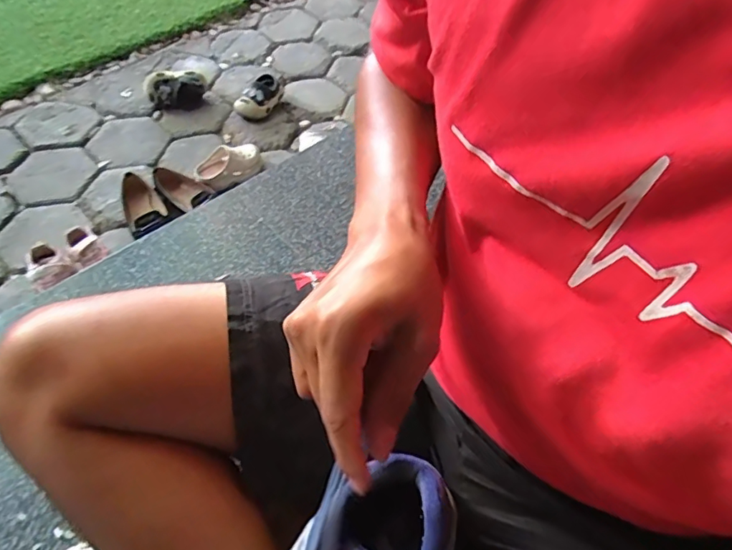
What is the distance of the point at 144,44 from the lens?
4.875 feet

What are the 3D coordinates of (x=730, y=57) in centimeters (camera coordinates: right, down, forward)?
(12.4, -7.4, 18.0)

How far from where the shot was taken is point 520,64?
0.776 feet

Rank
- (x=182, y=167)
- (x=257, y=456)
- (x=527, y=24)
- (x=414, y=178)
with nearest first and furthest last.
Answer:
1. (x=527, y=24)
2. (x=414, y=178)
3. (x=257, y=456)
4. (x=182, y=167)

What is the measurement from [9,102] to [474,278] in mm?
1487

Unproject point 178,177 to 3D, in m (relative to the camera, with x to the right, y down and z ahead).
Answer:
(-0.442, -0.228, 1.170)

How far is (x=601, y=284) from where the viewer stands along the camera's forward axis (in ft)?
0.854

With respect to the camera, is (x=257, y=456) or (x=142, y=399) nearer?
(x=142, y=399)

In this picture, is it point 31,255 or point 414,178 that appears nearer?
point 414,178

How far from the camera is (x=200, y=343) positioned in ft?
1.364

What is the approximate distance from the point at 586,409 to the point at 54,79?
1.601 meters

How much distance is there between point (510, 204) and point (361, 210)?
104 millimetres

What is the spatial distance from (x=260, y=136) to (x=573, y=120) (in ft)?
3.787

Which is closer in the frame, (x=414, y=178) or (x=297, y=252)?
(x=414, y=178)

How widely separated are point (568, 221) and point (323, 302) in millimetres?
129

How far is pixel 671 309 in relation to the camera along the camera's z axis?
229 millimetres

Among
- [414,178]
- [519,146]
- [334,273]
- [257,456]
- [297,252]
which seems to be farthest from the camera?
[297,252]

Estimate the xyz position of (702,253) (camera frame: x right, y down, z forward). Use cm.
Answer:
(13.5, -0.9, 21.2)

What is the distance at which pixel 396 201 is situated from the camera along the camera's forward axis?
32.6 cm

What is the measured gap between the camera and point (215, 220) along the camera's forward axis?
95.7 centimetres

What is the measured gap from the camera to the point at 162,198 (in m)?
1.159

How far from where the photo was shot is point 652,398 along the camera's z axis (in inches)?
9.93

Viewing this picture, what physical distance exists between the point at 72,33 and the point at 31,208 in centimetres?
64.7
